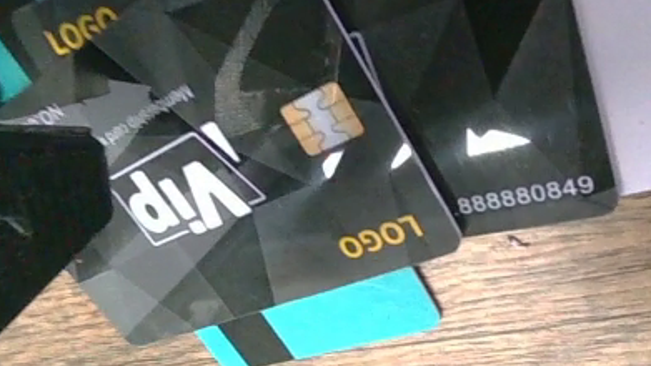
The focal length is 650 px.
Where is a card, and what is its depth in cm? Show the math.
Pixel: (265, 187)
Edge pixels: (126, 12), (295, 298)
Apparent size = √((295 − 126)² + (298 − 12)²) = 332 px
Physical size ≈ 5.5 cm
Distance from the camera = focal length × physical size / apparent size = 650 × 5.5 / 332 = 10.8 cm
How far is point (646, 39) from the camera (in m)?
0.08
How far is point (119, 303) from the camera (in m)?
0.14
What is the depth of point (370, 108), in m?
0.09
